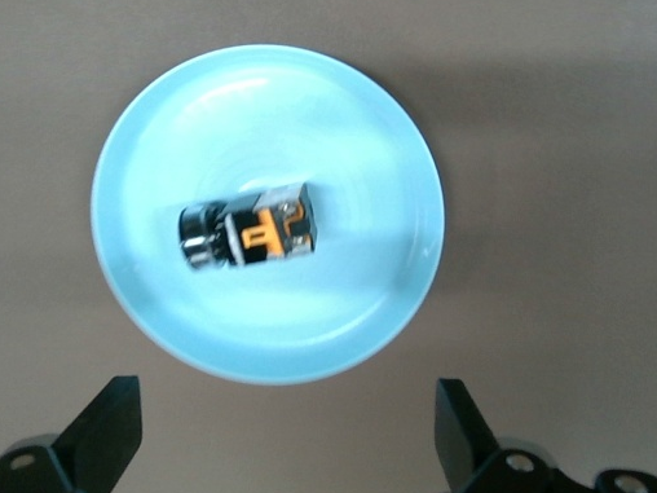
Question: How far is the switch at (251, 232) from the plate at (329, 106)? Use inches. Just the number.
Answer: 3.0

Question: To pick up the plate, how wide is it across? Use inches. Just the number.
Answer: 7.3

Question: distance from camera to the plate? Use inches. Just the number.
Answer: 10.2

